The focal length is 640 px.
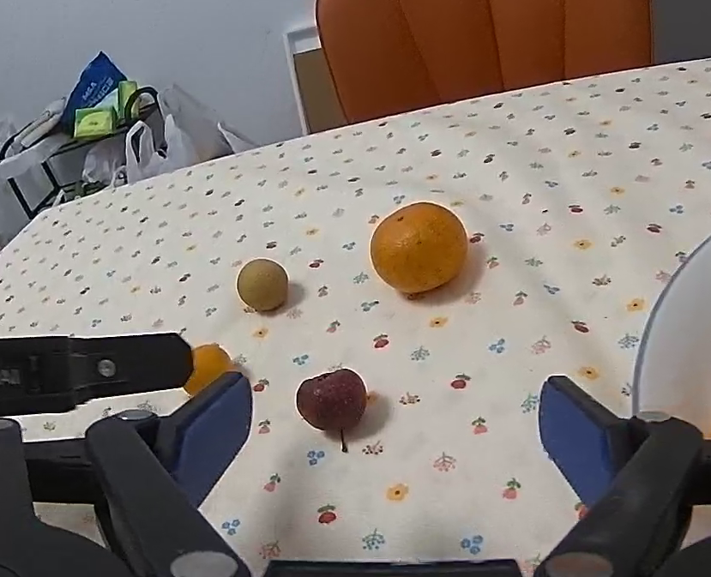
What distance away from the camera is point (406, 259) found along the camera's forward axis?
284mm

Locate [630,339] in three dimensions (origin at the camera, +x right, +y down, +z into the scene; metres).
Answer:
(0.108, 0.021, 0.235)

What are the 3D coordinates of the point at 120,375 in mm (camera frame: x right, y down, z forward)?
(-74, 28, 190)

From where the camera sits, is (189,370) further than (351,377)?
No

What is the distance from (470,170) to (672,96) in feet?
0.501

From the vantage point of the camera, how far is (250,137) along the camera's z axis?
6.737ft

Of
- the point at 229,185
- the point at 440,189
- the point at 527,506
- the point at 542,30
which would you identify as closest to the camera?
the point at 527,506

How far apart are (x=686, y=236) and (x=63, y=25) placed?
220.0 centimetres

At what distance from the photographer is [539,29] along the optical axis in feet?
2.779

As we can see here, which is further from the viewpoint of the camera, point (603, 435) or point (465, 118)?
point (465, 118)

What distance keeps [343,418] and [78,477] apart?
16.0 cm

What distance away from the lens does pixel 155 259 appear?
0.422m

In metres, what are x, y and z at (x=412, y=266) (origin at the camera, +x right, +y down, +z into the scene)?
(0.025, -0.010, 0.284)

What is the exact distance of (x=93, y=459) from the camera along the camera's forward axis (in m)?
0.083

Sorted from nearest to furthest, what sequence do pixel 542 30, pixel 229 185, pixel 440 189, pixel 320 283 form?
pixel 320 283 < pixel 440 189 < pixel 229 185 < pixel 542 30

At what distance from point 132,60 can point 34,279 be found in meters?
1.751

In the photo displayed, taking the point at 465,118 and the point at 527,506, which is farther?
the point at 465,118

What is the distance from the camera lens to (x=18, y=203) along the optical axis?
7.318 feet

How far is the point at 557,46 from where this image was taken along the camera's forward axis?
84.5 centimetres

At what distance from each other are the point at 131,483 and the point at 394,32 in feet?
3.017

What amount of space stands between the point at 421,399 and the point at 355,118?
0.744 metres

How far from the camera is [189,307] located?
35.6 centimetres

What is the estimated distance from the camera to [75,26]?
6.269ft
